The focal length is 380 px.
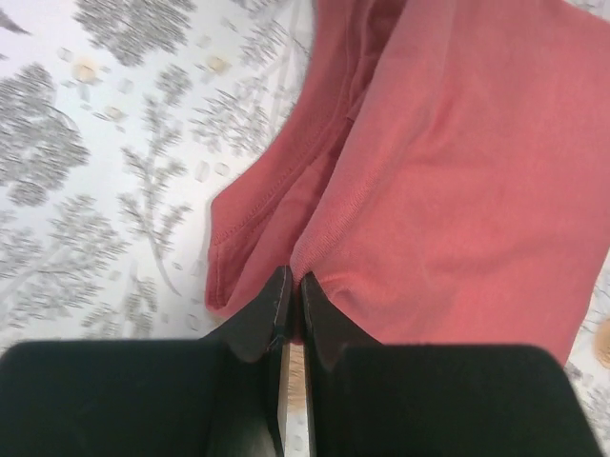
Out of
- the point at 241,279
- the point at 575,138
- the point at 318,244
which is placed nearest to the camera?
the point at 318,244

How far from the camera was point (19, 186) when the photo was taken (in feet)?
0.647

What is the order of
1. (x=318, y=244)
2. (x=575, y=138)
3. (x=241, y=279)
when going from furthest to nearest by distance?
(x=575, y=138) → (x=241, y=279) → (x=318, y=244)

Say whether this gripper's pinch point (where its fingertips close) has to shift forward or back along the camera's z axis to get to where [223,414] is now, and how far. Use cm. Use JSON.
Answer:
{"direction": "back", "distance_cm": 11.4}

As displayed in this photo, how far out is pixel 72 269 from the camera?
0.202 m

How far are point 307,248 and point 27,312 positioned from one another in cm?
16.1

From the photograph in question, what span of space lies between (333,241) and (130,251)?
0.121 m

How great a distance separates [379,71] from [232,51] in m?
0.092

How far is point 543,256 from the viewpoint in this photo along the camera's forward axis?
23.0cm

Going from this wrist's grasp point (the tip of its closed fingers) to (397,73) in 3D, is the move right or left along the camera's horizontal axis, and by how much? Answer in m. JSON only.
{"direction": "right", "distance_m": 0.049}

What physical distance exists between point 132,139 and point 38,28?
76 millimetres

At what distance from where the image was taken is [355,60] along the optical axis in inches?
8.60

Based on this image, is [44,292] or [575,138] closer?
[44,292]

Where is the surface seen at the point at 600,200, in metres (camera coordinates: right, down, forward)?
(0.197, -0.020, 0.240)

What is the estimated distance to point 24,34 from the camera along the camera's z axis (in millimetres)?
198

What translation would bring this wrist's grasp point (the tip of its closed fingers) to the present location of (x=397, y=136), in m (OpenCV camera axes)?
(0.046, -0.061, 0.018)

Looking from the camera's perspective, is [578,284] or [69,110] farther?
[578,284]

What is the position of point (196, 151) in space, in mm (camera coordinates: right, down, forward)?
(-58, -46, 215)

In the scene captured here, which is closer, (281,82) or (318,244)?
(318,244)

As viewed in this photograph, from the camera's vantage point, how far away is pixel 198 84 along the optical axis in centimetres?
21.5

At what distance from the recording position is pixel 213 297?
0.210 metres

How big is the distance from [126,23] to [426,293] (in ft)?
0.741

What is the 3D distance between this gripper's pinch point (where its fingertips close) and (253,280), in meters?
0.041

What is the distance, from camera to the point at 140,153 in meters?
0.209

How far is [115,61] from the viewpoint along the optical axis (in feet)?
0.679

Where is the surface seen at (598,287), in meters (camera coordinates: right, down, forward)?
(0.216, 0.040, 0.266)
